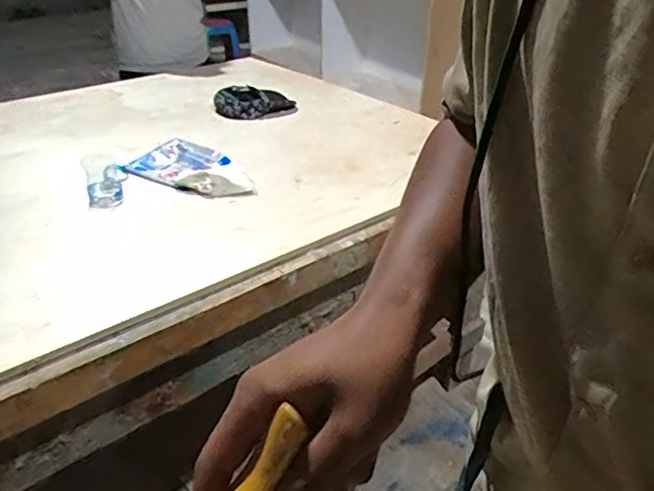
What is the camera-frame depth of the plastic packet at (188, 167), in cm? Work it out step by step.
Opposite edges: (138, 157), (255, 193)
Actual size across the line of sight: about 26.2 cm
Size in the image = sqrt((255 - 138)^2 + (193 - 157)^2) = 122 px
Focal length: about 530 px
Depth = focal length * actual size / size in the image = 530 * 26.2 / 122 = 113.8 cm
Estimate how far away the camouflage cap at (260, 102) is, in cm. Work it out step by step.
Opposite edges: (213, 102), (296, 102)
Actual size across the line of sight: about 23.2 cm
Size in the image = 296 - 213 = 83 px
Depth = focal length * actual size / size in the image = 530 * 23.2 / 83 = 148.1 cm
